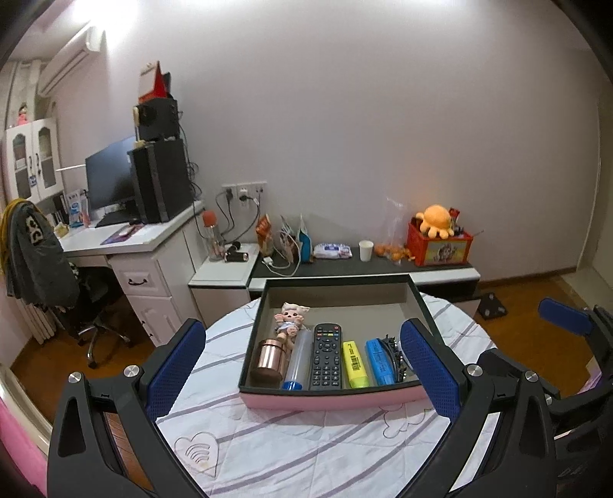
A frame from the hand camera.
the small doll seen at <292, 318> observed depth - 37cm
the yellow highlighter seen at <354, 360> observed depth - 31cm
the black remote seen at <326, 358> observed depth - 32cm
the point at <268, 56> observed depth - 87cm
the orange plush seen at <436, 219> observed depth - 102cm
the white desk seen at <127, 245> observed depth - 76cm
